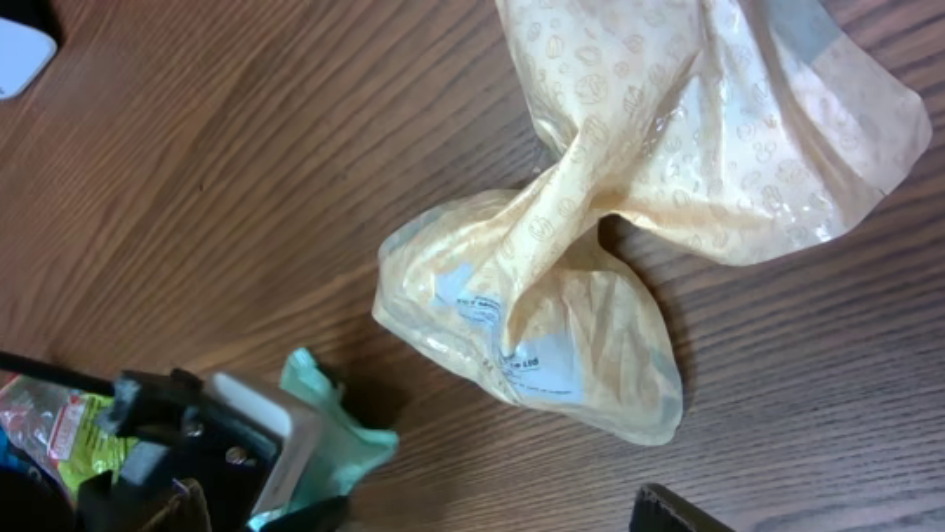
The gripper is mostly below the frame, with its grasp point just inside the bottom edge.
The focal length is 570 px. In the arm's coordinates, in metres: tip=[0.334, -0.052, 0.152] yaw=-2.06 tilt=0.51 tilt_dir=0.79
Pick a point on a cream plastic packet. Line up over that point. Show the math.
Cream plastic packet: at (735, 133)
Where the gripper would land: (573, 334)
Offset right in the image ≈ 0.039 m
Offset up in the image ≈ 0.065 m
Image right, in the arm's axes = (cos(yaw), sin(yaw)) = (cos(-2.06), sin(-2.06)) = (-0.470, -0.883)
Image up, in the arm's axes = (-sin(yaw), cos(yaw)) = (0.883, -0.470)
Move = offset right · image right + offset up · image up = 0.039 · (-0.470, -0.883) + 0.065 · (0.883, -0.470) = (0.039, -0.065) m
New position = tip + move = (0.334, -0.052) + (0.039, -0.065) = (0.373, -0.117) m
Length of the move = √(0.039² + (-0.065)²) = 0.076 m
Lined up before moving (within 0.02 m)? 0.076 ≥ 0.02, so no
